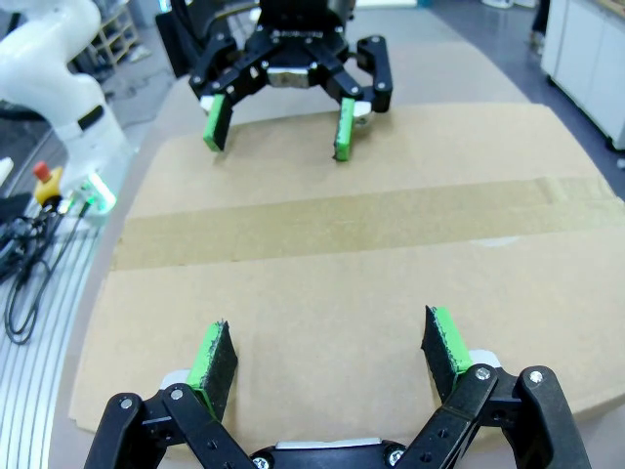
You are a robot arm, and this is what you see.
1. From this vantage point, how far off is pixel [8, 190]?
Looks like 79.7 inches.
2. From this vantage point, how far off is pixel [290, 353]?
Looks like 6.0 inches.
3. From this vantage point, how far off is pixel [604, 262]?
Looks like 5.9 inches.
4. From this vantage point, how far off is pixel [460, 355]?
Looks like 4.0 inches.
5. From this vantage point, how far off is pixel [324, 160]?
Looks like 9.1 inches.
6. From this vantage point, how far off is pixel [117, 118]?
Looks like 92.5 inches.
